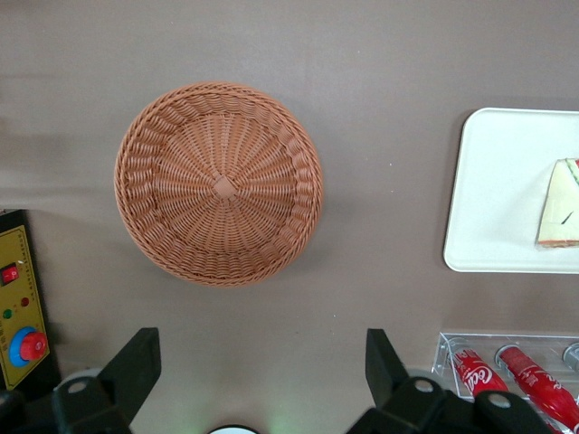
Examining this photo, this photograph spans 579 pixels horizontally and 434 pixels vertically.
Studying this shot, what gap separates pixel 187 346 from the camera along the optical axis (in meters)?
0.625

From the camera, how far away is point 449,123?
0.537 meters

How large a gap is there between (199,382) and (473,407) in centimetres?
63.7

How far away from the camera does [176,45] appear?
0.496m

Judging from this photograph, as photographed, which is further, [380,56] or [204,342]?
[204,342]

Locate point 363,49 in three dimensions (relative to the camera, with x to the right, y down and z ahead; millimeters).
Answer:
(103, -250, 506)

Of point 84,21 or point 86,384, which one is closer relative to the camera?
point 86,384

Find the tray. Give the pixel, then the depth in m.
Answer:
[493, 200], 0.569 m

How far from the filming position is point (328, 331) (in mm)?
626

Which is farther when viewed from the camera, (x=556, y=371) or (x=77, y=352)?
(x=556, y=371)

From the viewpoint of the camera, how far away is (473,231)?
0.582m

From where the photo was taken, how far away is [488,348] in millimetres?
645

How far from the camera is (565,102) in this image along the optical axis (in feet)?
1.754

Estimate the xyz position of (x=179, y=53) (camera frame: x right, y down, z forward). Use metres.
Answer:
(-0.161, -0.240, 0.499)

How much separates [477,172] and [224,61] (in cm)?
42.3

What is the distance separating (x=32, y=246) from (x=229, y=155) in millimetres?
359

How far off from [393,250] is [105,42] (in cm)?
53.8

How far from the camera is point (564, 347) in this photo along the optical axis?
2.138ft
